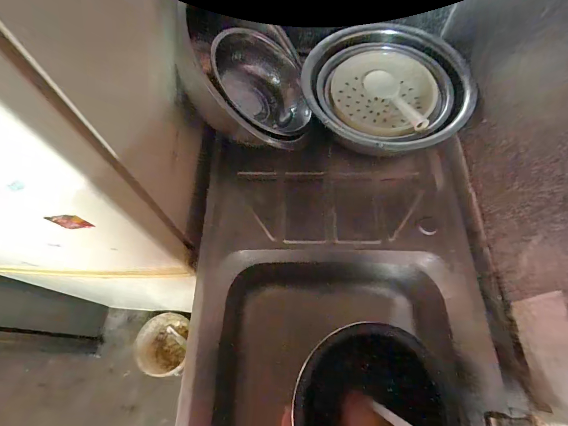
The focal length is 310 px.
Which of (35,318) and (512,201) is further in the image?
(35,318)

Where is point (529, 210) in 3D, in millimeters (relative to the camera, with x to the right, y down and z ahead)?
(372, -4, 469)

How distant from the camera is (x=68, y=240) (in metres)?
0.84

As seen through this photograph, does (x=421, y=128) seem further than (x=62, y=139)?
Yes

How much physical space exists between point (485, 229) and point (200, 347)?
1.822ft

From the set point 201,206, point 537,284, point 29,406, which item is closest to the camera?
point 537,284

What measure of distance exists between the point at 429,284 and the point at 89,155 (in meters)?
0.57

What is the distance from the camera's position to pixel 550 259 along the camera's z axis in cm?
42.5

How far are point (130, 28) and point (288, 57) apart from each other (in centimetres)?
33.4

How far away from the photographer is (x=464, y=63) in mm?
636

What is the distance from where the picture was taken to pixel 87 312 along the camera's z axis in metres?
1.22

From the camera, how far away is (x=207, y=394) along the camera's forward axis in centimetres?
50.0

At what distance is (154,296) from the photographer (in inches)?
42.43

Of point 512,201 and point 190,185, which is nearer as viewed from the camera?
point 512,201

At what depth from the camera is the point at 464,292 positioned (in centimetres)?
54.0

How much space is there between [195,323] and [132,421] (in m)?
0.97

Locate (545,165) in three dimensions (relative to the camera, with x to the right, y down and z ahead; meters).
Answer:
(0.372, -0.068, 0.440)

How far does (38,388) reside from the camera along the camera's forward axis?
1.19m

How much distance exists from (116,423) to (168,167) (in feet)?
3.82

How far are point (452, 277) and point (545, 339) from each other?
0.493 feet

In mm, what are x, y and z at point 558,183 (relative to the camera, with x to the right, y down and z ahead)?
(371, -39, 417)

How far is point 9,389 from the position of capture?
116.1 centimetres

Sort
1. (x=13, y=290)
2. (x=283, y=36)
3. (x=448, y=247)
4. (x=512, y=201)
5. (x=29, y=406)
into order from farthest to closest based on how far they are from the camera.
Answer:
(x=29, y=406) → (x=13, y=290) → (x=283, y=36) → (x=448, y=247) → (x=512, y=201)
